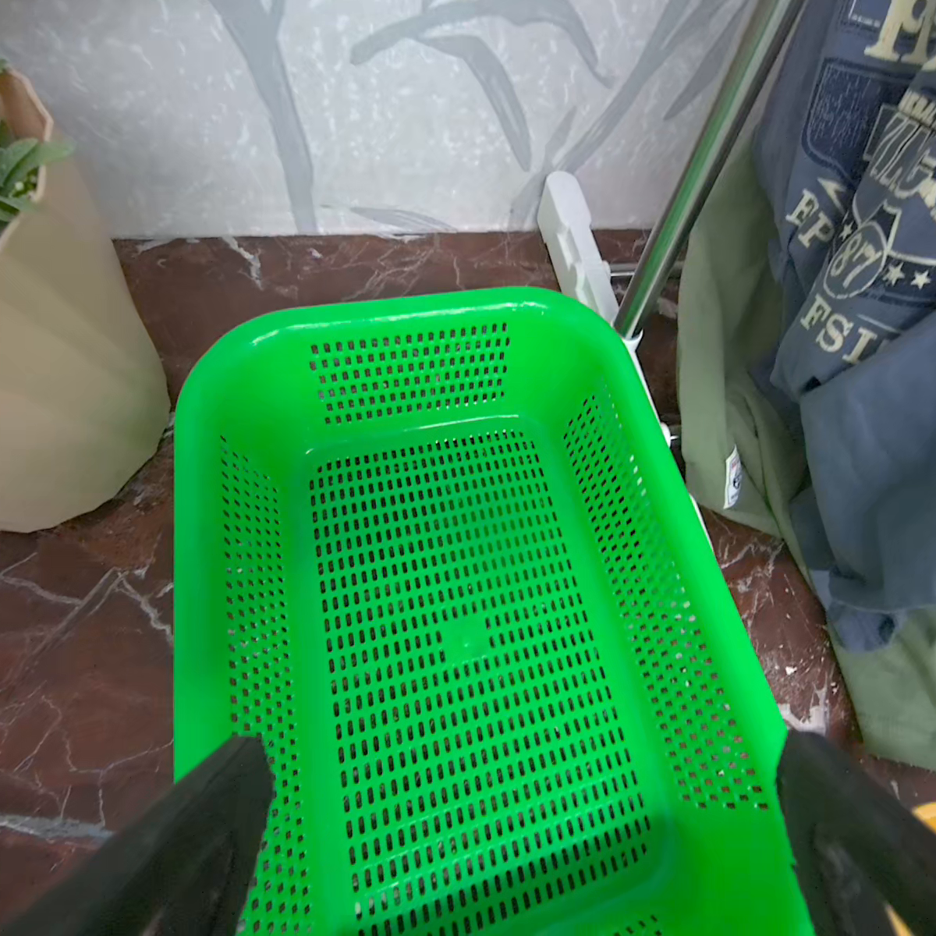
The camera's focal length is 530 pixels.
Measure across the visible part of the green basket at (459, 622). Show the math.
True span ≈ 26.9 cm
Opposite edges: (175, 614), (735, 610)
Span in pixels = √((735 − 175)² + (614 − 610)²) = 560 px
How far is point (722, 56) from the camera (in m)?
0.46
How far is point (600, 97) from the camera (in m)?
0.46
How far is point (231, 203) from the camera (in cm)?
45.9
